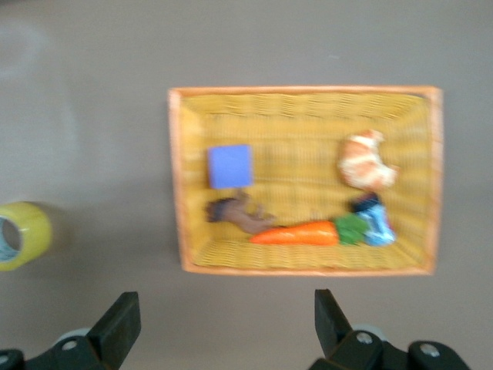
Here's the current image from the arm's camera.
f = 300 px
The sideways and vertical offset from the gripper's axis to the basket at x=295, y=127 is 9.2 cm to the right and 11.8 cm up.
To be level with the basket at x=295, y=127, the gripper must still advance 34.8 cm.
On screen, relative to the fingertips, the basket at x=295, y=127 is higher.
